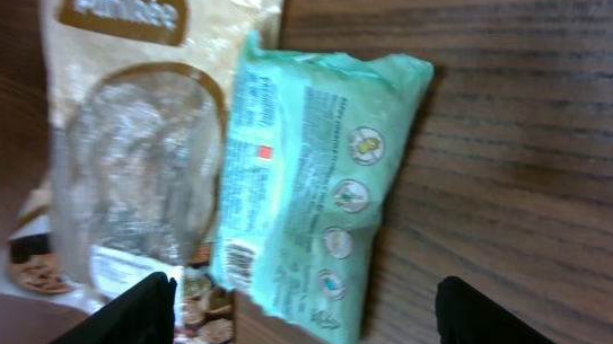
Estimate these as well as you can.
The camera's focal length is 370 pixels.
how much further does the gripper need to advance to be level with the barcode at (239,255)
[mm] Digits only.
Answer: 61
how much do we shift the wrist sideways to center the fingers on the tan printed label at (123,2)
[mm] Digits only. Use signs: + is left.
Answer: 91
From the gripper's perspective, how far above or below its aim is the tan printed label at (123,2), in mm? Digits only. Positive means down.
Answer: -67
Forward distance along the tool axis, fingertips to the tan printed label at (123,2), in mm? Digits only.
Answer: 115
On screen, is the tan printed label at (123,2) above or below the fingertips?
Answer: Above
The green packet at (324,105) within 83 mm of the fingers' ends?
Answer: Yes
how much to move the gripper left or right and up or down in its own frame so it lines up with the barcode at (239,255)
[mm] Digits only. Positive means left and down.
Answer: (34, 37)
